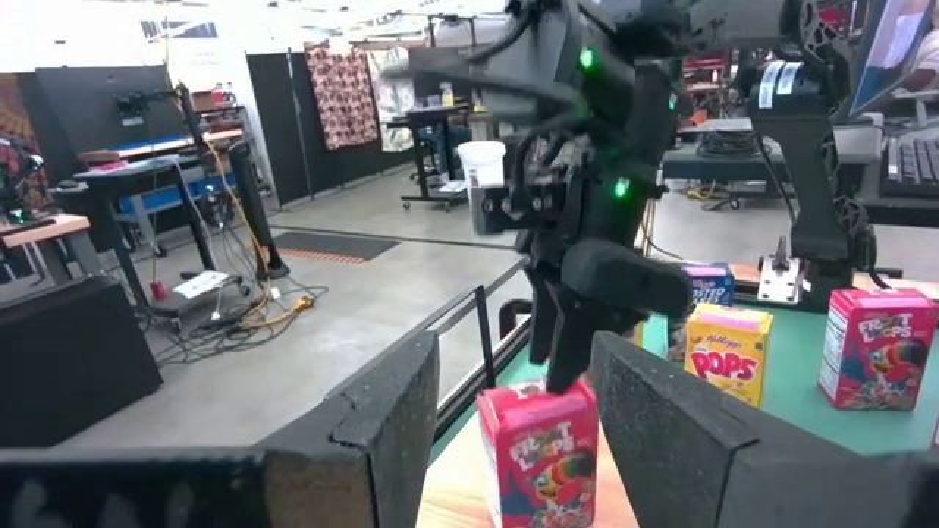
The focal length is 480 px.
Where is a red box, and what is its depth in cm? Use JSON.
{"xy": [539, 424], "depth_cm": 29.5}
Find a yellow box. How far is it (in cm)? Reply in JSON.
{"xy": [728, 330], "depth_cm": 45.8}
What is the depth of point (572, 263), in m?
0.252
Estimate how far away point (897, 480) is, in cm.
3.8
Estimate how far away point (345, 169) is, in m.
5.895
